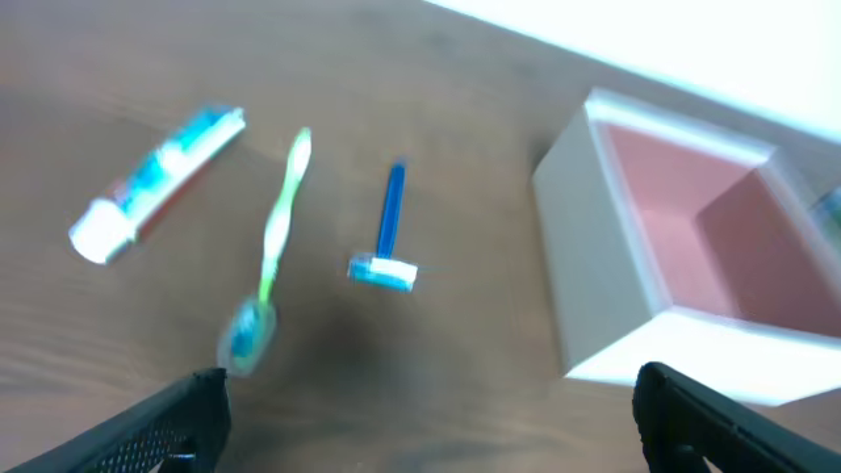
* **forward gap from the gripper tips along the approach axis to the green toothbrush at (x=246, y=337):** 4.6 inches
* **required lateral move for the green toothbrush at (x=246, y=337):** left
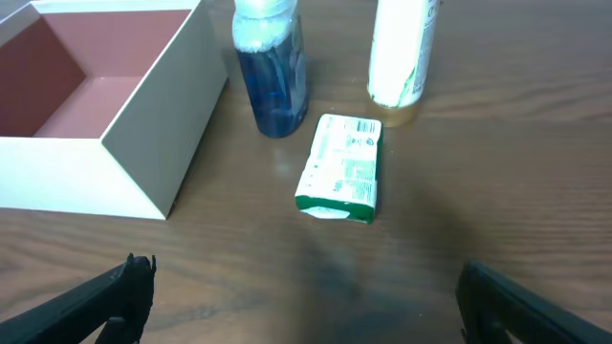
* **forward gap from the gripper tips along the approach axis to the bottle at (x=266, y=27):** 6.5 inches
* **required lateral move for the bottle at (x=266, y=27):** left
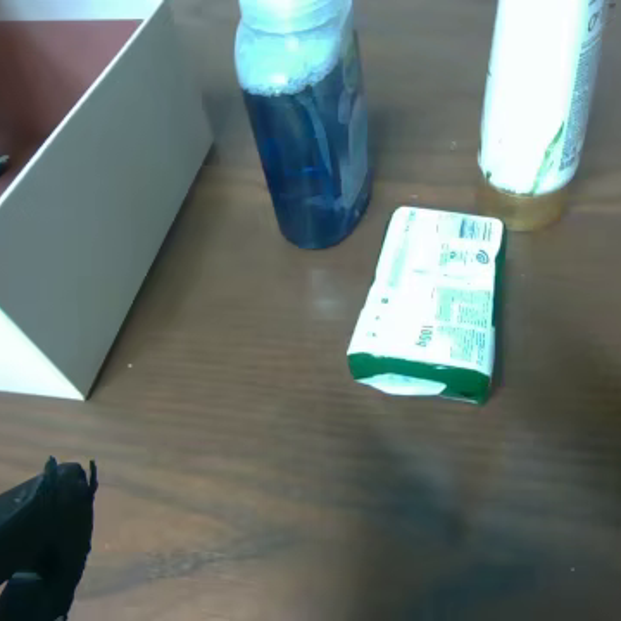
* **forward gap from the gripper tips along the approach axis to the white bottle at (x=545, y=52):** 6.6 inches
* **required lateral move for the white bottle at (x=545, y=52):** right
